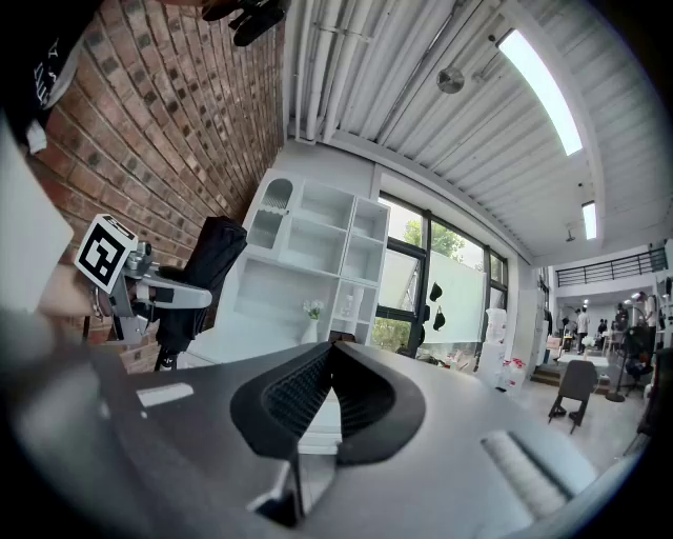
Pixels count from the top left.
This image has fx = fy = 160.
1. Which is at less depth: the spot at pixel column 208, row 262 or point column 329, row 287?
spot at pixel column 208, row 262
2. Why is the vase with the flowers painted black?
The vase isn't black; it is white.
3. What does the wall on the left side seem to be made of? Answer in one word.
Brick
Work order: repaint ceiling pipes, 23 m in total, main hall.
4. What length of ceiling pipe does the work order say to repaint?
The work order says to repaint 23 m of ceiling pipe.
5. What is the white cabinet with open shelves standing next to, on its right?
A dark-framed window
